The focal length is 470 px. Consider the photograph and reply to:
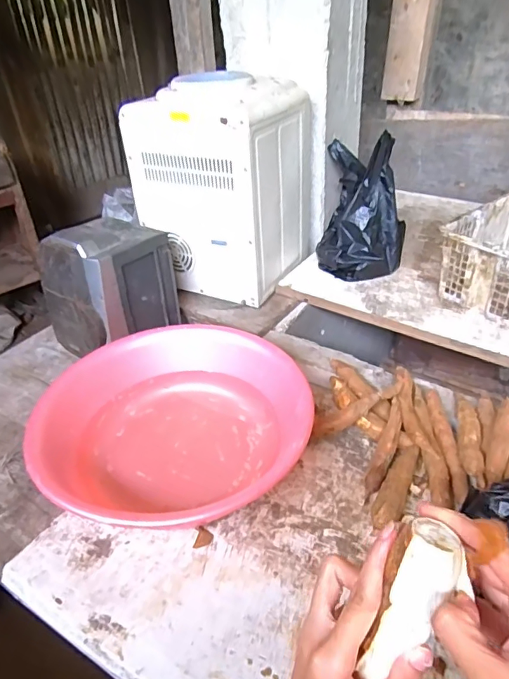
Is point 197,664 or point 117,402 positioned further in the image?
point 117,402

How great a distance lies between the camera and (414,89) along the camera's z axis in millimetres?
1464

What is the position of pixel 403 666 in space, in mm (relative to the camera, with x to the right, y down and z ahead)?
(79, 173, 251)

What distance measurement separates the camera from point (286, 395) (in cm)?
75.5

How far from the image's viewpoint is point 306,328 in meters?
1.149

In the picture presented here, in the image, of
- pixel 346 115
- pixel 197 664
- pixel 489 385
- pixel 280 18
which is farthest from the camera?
pixel 489 385

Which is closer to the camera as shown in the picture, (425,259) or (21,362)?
(21,362)

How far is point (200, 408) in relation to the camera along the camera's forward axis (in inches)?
33.11

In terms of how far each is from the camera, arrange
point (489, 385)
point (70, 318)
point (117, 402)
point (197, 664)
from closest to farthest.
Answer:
point (197, 664) < point (117, 402) < point (70, 318) < point (489, 385)

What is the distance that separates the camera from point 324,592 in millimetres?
288

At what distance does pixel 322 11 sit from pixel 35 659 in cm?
162.3

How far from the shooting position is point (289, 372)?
77.0cm

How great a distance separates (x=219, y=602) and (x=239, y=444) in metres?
0.246

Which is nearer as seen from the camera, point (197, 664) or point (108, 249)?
point (197, 664)

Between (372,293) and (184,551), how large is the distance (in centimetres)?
68.5

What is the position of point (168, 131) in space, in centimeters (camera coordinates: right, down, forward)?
(-16.9, -40.9, 93.0)

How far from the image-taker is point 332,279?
112.7 centimetres

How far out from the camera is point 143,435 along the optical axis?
2.606ft

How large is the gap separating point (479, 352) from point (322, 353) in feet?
0.984

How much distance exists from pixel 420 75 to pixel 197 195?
904mm

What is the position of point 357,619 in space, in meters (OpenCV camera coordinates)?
(0.056, 0.153, 0.259)

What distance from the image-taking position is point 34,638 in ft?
3.865

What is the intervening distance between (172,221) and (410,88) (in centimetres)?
92.6
